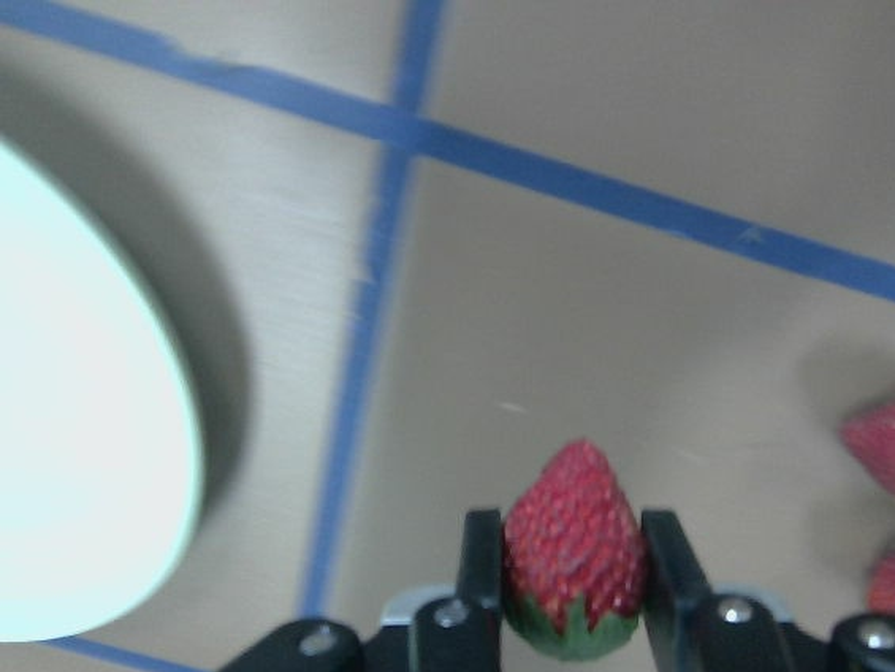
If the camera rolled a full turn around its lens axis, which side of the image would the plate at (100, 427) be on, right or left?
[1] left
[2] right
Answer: 1
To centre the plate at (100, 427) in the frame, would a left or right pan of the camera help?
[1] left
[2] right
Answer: 1
